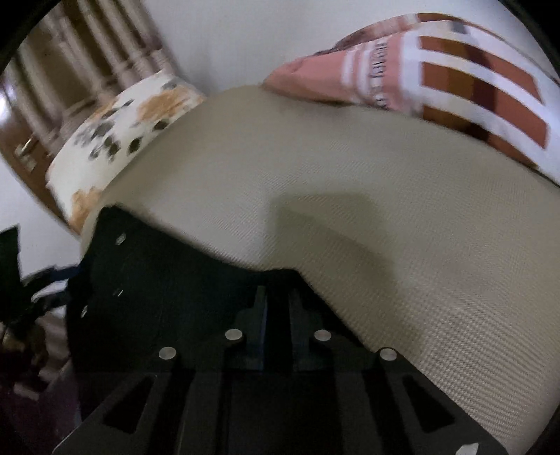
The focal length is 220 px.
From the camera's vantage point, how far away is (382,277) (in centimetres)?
10.2

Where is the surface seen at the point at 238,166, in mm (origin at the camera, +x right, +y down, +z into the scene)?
(-40, -72, 203)

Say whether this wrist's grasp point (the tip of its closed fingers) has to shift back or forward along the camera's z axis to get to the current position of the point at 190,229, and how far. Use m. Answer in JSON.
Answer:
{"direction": "forward", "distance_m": 0.045}

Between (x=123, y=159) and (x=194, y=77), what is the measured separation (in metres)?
0.55

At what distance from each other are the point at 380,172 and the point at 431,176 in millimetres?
40

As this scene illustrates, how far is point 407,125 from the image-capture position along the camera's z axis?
0.491ft

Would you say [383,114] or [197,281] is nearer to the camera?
[197,281]

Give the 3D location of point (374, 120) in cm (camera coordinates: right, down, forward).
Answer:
(9.3, -11.5, 17.0)

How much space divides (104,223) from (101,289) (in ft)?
0.38

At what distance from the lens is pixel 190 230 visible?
0.17 m

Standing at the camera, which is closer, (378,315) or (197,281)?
(378,315)

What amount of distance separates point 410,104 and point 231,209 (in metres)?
0.18

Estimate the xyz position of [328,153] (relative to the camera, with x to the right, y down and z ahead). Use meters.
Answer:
(0.043, -0.072, 0.169)

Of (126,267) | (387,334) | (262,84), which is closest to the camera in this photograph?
(387,334)

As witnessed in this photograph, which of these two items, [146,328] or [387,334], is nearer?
[387,334]

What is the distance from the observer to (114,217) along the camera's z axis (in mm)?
226

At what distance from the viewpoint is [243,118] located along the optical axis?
0.905 ft

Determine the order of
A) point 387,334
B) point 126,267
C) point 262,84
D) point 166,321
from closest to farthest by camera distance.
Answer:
1. point 387,334
2. point 166,321
3. point 126,267
4. point 262,84

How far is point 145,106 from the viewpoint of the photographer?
0.46 meters

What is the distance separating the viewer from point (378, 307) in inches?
3.73

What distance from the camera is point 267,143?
0.691 ft

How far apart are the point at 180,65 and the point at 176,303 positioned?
102.3cm

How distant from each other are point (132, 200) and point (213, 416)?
317 mm

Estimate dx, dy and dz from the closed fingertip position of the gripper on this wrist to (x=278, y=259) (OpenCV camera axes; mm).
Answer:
(-1, -24, 0)

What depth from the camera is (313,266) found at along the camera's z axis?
0.12 m

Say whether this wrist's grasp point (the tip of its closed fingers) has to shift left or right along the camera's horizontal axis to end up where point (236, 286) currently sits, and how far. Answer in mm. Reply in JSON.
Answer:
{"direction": "left", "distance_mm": 27}

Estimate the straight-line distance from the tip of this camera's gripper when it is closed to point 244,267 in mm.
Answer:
30
